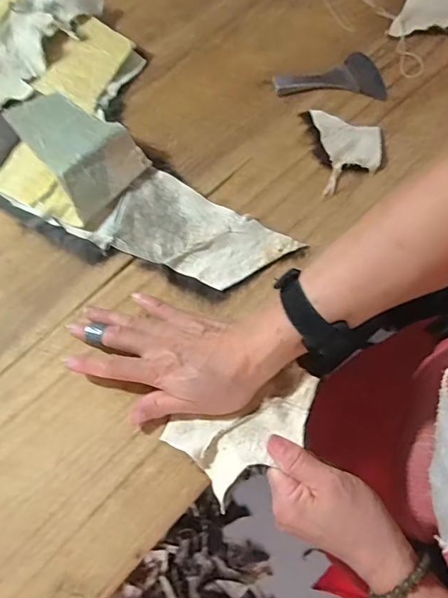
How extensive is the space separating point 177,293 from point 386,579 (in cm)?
29.6

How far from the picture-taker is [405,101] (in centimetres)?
57.6

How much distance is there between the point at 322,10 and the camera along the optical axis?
0.665 metres

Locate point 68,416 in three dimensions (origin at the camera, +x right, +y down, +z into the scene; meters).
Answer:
(-0.137, 0.104, 0.396)

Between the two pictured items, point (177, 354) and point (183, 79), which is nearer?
point (177, 354)

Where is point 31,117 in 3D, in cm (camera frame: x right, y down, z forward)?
(-22.2, -20.7, 54.4)

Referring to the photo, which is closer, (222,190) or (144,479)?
(144,479)

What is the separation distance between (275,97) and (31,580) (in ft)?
1.849

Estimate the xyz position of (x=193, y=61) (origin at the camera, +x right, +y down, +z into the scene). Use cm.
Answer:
(-4.0, -30.6, 61.9)

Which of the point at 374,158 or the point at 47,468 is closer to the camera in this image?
the point at 47,468

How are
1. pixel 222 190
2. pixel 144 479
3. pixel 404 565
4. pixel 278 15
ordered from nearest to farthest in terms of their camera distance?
pixel 404 565 → pixel 144 479 → pixel 222 190 → pixel 278 15

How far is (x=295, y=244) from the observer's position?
0.475 metres

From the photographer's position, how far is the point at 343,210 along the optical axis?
0.494 metres

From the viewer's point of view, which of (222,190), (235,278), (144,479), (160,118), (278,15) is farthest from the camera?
(278,15)

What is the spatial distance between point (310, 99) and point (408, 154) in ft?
0.447

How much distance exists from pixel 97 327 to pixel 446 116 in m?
0.480

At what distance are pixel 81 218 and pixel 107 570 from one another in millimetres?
324

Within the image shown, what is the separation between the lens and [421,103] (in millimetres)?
573

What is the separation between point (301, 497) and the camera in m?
0.334

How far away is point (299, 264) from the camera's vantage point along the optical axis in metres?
0.469

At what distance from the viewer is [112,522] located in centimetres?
35.2

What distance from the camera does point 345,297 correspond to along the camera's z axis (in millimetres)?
320

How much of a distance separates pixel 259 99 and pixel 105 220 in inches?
10.17
